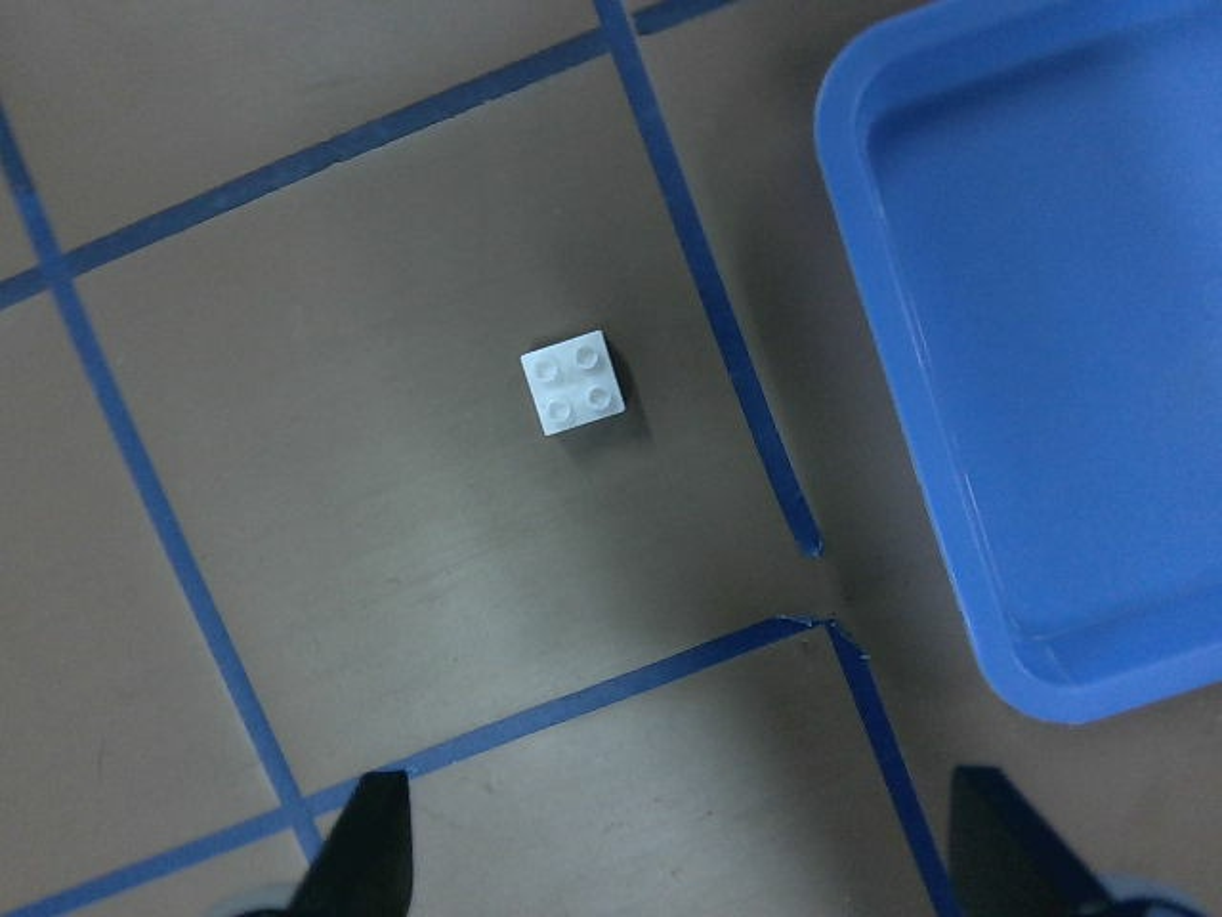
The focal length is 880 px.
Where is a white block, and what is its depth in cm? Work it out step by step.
Position in the image: (569, 373)
Edges: (560, 342), (585, 422)
Apparent size = √((585 − 560)² + (422 − 342)²) = 84 px
Real size ≈ 3.2 cm
Depth = focal length × real size ÷ apparent size = 880 × 3.2 ÷ 84 = 33.5 cm
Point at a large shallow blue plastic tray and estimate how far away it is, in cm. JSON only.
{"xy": [1020, 151], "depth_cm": 33.4}
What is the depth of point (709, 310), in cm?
34.4
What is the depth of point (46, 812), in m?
0.377
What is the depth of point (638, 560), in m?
0.358
